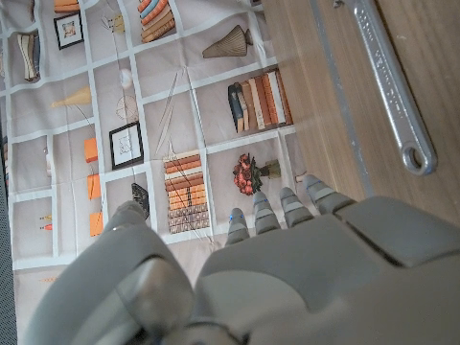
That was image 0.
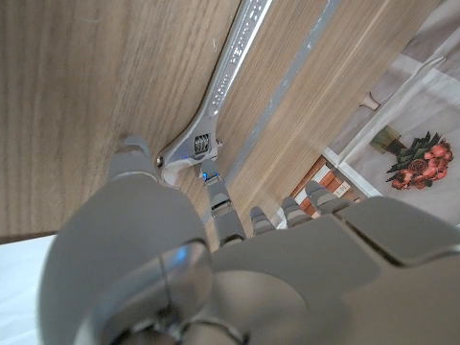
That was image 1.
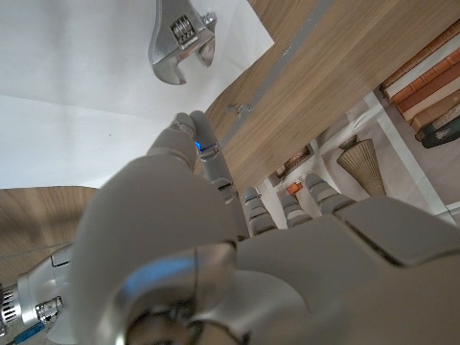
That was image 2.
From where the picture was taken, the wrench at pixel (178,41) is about 17 centimeters away.
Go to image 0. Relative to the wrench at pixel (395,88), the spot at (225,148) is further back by 39 centimeters.
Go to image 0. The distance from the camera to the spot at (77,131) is 63 centimeters.
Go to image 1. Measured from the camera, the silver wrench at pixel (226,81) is 17 centimeters away.
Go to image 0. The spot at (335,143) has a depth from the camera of 29 centimeters.
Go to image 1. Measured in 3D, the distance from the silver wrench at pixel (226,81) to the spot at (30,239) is 18 centimeters.
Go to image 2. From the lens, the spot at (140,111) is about 23 centimeters away.
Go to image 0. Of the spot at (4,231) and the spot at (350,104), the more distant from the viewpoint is the spot at (4,231).
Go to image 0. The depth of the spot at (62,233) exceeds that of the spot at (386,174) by 39 centimeters.
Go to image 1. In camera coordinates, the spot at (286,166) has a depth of 38 centimeters.
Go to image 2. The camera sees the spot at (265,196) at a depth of 69 centimeters.
